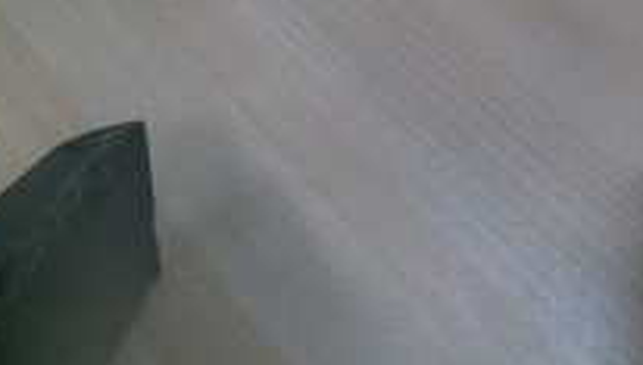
From the viewpoint of this photo, the spot at pixel column 326, row 148 is 4.5 inches away.
The distance of the spot at pixel column 288, row 7 from the spot at pixel column 198, row 42 is about 0.7 inches.
The spot at pixel column 354, row 279 and the spot at pixel column 157, row 14 differ in depth, and the closer of them is the spot at pixel column 354, row 279.
